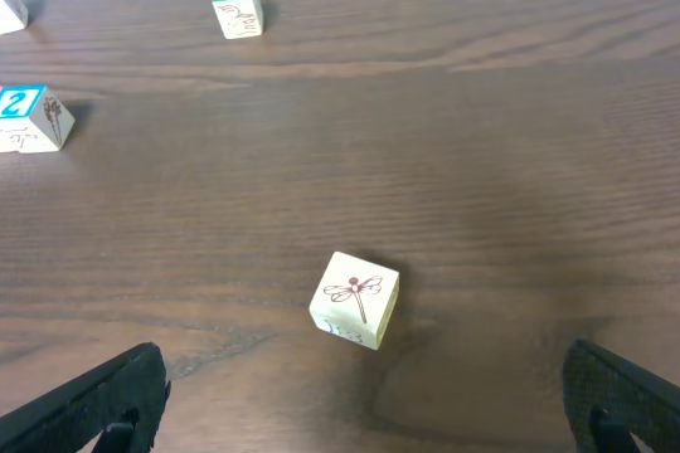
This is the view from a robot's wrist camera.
**What left-right and up-down translation of the end effector aligns it with the wooden letter block near [29, 118], leaving depth alone (millimetres)?**
201 to the left and 28 up

**The wooden letter block near [29, 118]: still ahead of the fingertips after they advance 100 mm in the direction they face? True or false?**
True.

